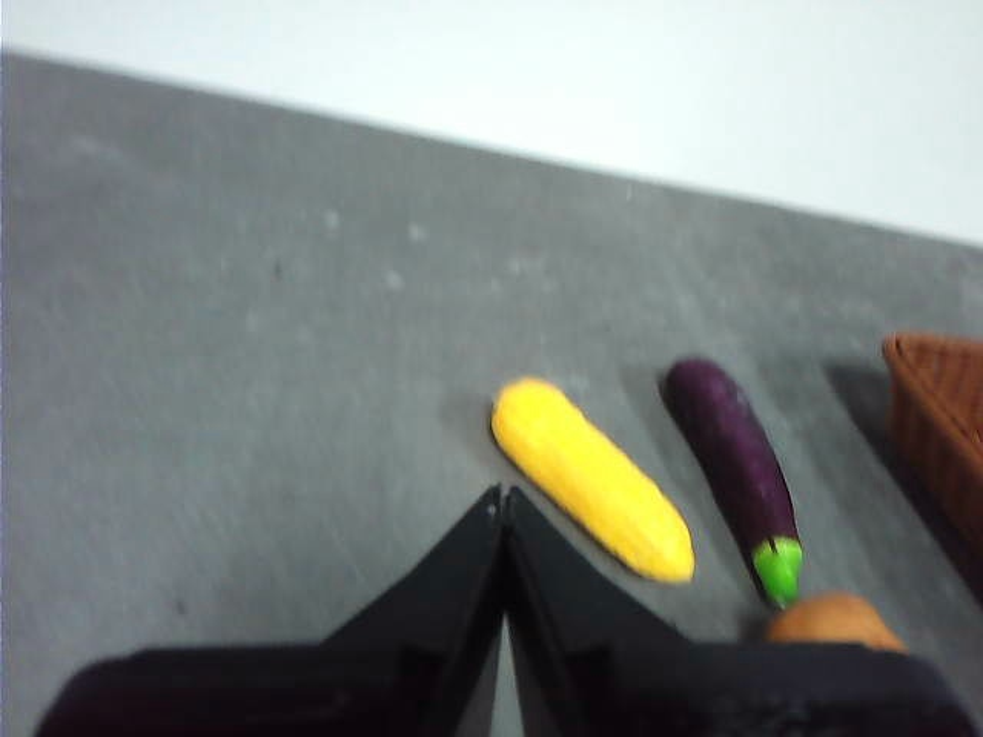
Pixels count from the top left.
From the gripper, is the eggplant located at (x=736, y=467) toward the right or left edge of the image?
Right
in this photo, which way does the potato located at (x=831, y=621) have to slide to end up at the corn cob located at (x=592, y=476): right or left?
Left
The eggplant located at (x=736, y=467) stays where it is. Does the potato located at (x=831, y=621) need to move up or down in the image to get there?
Up
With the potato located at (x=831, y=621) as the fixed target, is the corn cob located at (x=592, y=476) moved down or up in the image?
Down
